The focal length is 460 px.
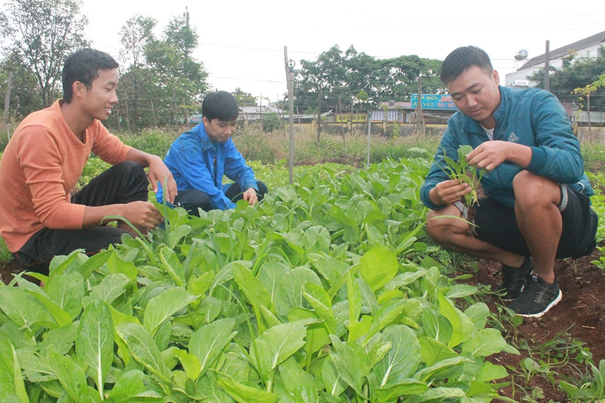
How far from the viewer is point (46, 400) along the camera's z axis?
1031mm

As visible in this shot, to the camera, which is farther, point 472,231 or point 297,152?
point 297,152

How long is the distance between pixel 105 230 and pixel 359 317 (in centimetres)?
174

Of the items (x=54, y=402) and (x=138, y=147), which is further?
(x=138, y=147)

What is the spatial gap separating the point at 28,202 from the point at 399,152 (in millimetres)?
10729

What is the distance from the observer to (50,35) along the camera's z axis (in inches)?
862

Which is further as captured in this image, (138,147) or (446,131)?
(138,147)

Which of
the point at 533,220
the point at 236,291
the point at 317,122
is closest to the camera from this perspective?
the point at 236,291

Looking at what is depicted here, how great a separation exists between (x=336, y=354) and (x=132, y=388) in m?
0.44

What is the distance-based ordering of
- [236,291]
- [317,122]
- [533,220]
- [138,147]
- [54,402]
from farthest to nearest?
[317,122] → [138,147] → [533,220] → [236,291] → [54,402]

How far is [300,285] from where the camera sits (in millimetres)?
1284

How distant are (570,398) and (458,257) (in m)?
1.19

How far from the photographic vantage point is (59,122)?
2432 mm

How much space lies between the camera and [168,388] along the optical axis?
1002mm

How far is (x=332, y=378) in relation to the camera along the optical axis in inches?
41.0

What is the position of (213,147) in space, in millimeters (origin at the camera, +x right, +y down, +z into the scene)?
(-711, -430, 3626)

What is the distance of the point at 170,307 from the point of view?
1.14 meters

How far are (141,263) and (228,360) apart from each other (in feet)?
2.97

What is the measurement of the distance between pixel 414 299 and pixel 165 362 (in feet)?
2.37

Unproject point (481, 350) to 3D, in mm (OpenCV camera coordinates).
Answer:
(485, 405, 1231)

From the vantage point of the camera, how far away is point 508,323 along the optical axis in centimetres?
213

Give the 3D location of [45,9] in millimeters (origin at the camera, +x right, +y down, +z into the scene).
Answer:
(-12186, -9113, 21638)

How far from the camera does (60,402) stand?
0.94 m
